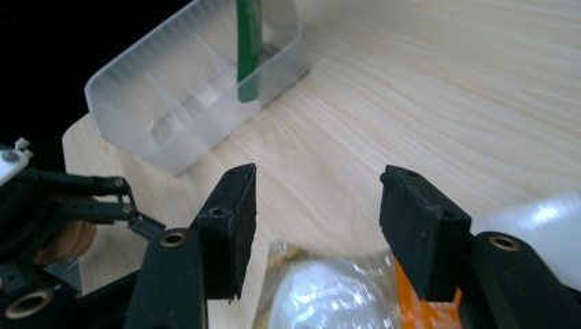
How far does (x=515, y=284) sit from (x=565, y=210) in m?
0.190

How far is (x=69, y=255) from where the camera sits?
0.250 meters

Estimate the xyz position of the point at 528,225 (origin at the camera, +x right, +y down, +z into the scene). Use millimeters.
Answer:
(154, 40, 191)

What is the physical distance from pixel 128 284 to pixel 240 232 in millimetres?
27

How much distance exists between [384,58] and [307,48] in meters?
0.107

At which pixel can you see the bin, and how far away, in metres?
[192,103], 0.414 metres

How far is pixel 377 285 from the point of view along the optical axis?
168 mm

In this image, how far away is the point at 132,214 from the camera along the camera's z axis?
22.3cm

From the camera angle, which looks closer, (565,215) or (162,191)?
(565,215)

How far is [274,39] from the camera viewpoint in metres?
0.409

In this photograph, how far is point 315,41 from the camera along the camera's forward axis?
1.276 feet

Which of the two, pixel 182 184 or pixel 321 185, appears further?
pixel 182 184

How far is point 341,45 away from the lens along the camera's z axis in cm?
36.4

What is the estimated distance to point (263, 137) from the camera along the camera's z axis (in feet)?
1.070

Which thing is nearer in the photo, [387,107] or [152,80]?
[387,107]

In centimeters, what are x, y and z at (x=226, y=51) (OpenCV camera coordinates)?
(-9.0, -16.0, 42.2)

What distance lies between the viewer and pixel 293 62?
332 millimetres

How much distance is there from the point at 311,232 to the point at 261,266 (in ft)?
0.165
